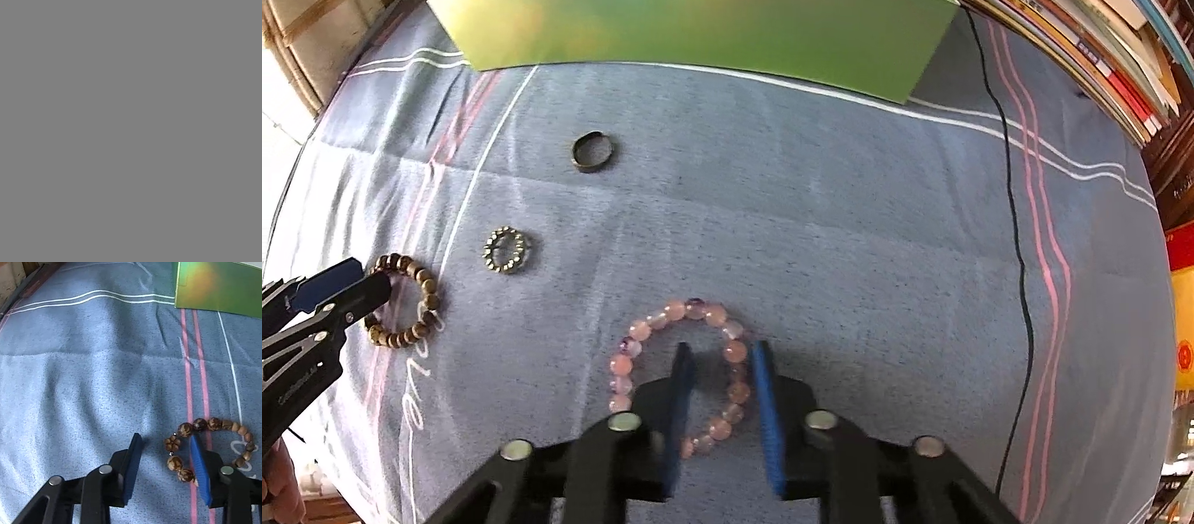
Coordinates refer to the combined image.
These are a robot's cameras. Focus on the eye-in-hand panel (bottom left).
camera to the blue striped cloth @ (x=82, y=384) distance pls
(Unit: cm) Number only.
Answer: 15.7
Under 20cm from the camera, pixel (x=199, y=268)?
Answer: yes
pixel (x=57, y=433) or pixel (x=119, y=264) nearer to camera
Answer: pixel (x=57, y=433)
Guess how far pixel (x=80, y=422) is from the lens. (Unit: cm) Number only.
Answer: 14.3
